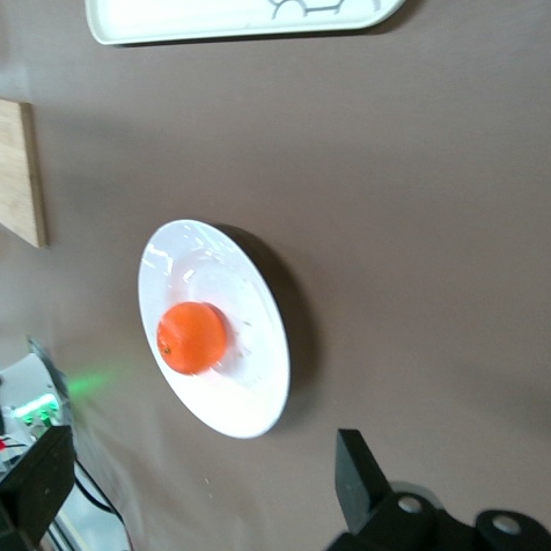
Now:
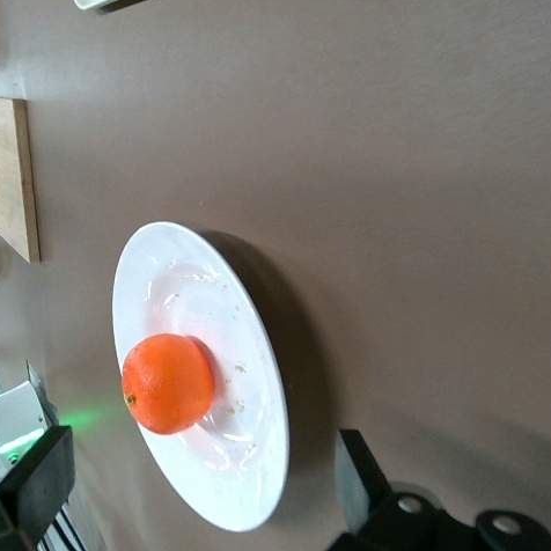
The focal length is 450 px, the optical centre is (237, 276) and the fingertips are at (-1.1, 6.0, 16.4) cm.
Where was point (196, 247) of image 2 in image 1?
[215, 238]
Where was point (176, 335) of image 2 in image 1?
[195, 302]
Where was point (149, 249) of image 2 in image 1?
[172, 239]
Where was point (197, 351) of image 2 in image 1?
[213, 313]
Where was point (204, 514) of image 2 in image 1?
[219, 429]
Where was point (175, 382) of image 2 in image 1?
[200, 336]
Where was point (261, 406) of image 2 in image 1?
[265, 349]
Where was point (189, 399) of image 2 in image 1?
[210, 348]
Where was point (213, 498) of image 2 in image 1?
[229, 417]
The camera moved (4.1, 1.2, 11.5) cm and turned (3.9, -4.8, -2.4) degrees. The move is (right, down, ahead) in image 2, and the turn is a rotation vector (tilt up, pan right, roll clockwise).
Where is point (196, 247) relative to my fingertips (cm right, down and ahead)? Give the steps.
In image 1: (215, 238)
Lens distortion: small
Without the rotation = (215, 238) rotated by (-3.9, 4.8, 2.4) degrees = (254, 269)
Shift in x = 254 - 196 = 58 px
Pixels from centre = 254 - 237 = 17 px
Depth = (focal length * move right - pixels from centre * move ahead) / shift = (450 * 4.1 - 17 * 11.5) / 58 = (1845 - 195.5) / 58 = 1649.5 / 58 = 28.4 cm
Right of the camera = (x - centre x) * depth / focal length = (196 - 237) * 28.4 / 450 = -2.6 cm
Down from the camera = (y - centre y) * depth / focal length = (247 - 276) * 28.4 / 450 = -1.8 cm
From the fingertips = (right, down, depth) - fingertips = (-2.6, -1.8, 28.4) - (-1.1, 6.0, 16.4) = (-1.5, -7.8, 12.0) cm
Would closing now pinch that exact spot? no
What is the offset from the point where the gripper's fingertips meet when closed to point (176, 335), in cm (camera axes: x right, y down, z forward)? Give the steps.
In image 1: (195, 302)
Lens distortion: small
Without the rotation = (195, 302) rotated by (-3.9, 4.8, 2.4) degrees = (231, 332)
Shift in x = 231 - 176 = 55 px
Pixels from centre = 231 - 237 = -6 px
Depth = (focal length * move right - pixels from centre * move ahead) / shift = (450 * 4.1 - (-6) * 11.5) / 55 = (1845 - (-69)) / 55 = 1914 / 55 = 34.8 cm
Right of the camera = (x - centre x) * depth / focal length = (176 - 237) * 34.8 / 450 = -4.7 cm
Down from the camera = (y - centre y) * depth / focal length = (335 - 276) * 34.8 / 450 = 4.6 cm
From the fingertips = (right, down, depth) - fingertips = (-4.7, 4.6, 34.8) - (-1.1, 6.0, 16.4) = (-3.6, -1.4, 18.4) cm
Would closing now pinch that exact spot? no
